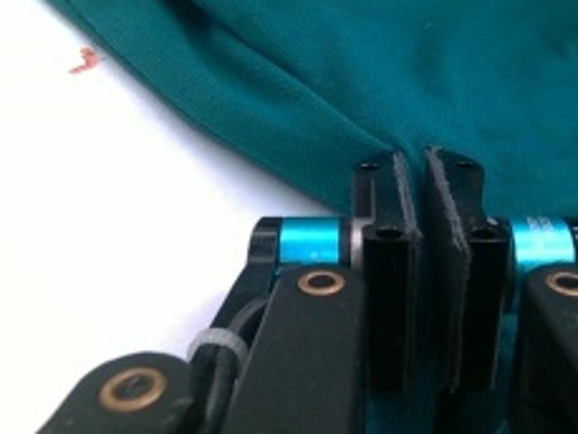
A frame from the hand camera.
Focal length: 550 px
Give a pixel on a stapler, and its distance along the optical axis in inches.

This photo doesn't show any stapler.

